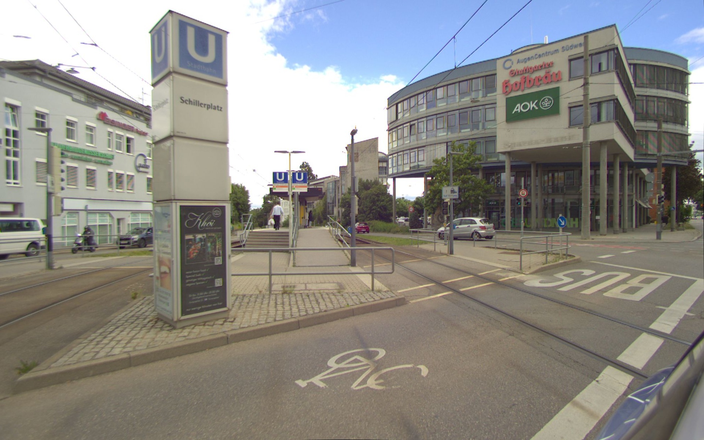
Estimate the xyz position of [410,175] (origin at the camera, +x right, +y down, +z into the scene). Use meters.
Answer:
(8.80, -5.51, 51.05)

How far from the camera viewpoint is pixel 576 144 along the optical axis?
28.7 m

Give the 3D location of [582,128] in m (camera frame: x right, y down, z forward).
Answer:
(17.42, -6.20, 27.00)

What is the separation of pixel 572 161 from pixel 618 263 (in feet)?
103

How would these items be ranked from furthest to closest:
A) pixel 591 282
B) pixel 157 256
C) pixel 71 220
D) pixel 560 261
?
pixel 71 220 > pixel 560 261 > pixel 591 282 > pixel 157 256

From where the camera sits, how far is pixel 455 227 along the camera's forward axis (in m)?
26.1

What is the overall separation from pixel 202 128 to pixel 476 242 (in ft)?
64.7

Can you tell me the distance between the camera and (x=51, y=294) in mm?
7002

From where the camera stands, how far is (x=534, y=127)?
1150 inches

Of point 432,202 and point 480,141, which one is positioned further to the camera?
point 480,141

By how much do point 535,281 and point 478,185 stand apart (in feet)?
90.5

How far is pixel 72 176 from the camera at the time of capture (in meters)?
26.9

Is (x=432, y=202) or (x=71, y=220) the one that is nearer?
(x=71, y=220)

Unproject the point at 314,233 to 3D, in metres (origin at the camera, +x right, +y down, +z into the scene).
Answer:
(-1.86, 0.99, 20.77)

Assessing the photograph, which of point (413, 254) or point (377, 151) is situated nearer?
point (413, 254)

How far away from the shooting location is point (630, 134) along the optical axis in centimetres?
3175

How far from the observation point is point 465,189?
36.1 m

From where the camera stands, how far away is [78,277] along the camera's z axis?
894cm

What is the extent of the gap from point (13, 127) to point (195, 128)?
87.3 ft

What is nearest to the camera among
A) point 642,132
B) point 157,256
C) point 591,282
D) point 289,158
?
point 157,256

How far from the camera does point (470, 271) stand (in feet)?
32.9

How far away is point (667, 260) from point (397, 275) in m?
9.52

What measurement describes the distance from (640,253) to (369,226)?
4029 cm
